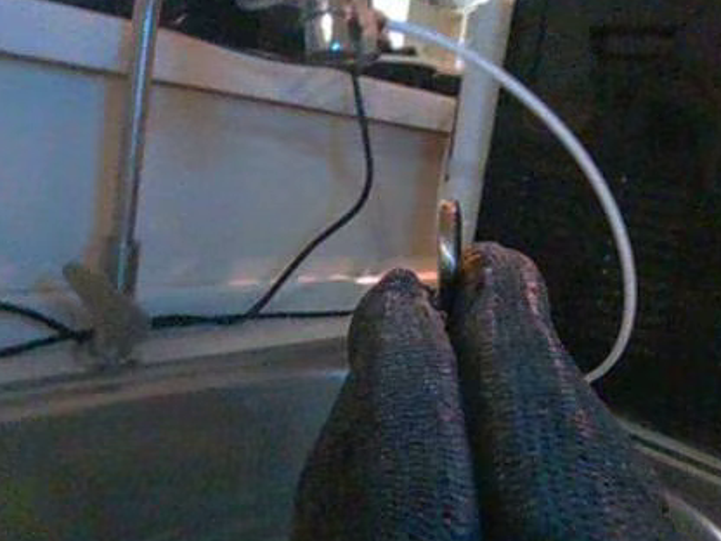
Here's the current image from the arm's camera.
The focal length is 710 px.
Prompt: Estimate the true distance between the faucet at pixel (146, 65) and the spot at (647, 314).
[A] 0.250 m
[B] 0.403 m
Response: B

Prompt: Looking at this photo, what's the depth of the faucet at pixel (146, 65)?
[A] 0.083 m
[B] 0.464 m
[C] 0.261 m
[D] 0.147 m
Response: B

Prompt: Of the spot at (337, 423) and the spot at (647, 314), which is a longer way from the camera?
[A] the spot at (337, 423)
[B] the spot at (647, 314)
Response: B

